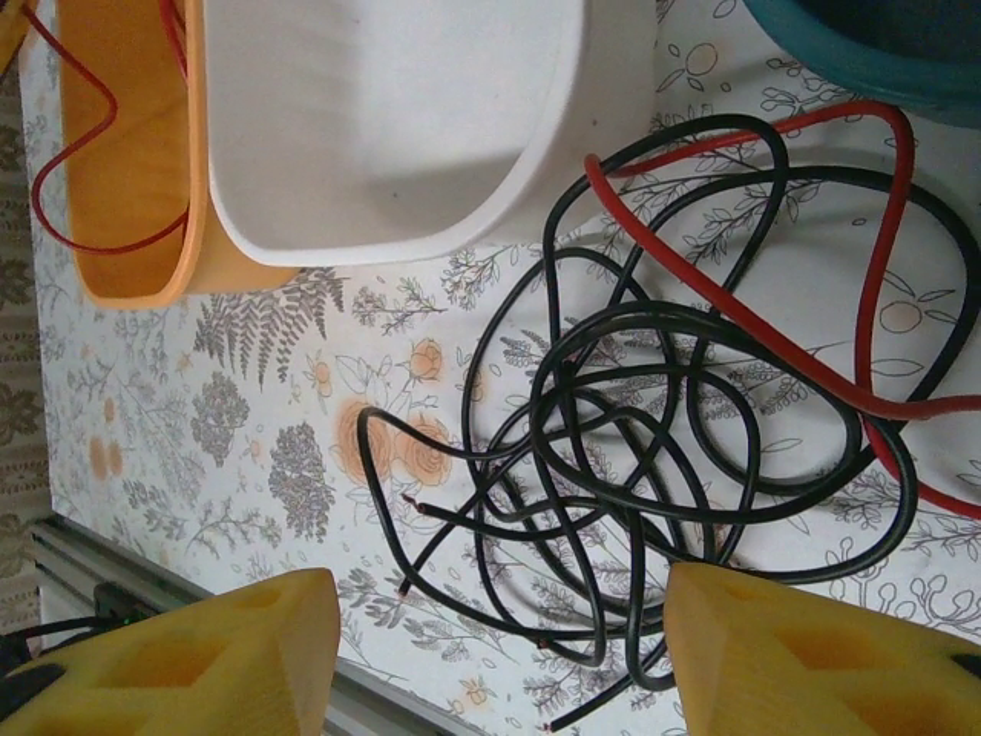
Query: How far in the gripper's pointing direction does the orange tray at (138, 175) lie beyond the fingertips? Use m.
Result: 0.285 m
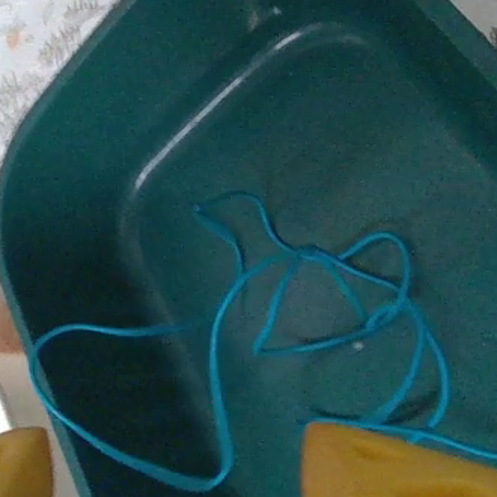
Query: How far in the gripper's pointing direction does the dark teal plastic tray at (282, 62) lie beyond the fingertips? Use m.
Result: 0.157 m
